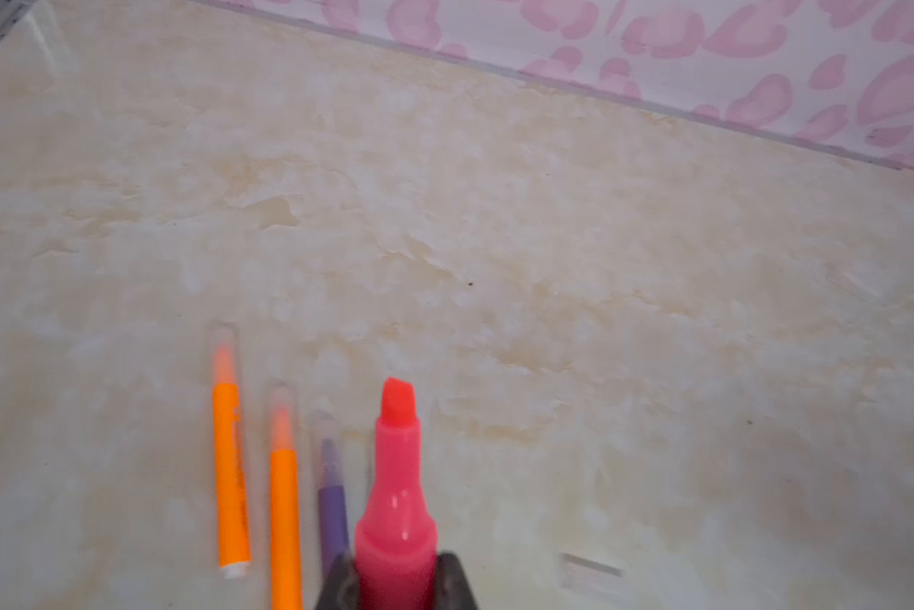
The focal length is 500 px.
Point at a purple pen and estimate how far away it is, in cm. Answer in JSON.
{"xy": [334, 538], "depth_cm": 26.3}
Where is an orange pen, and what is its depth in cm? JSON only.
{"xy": [231, 501], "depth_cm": 26.2}
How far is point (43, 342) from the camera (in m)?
0.30
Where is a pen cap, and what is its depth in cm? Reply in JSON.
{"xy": [324, 425], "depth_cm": 29.9}
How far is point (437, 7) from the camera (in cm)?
49.9
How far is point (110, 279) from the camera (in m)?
0.33
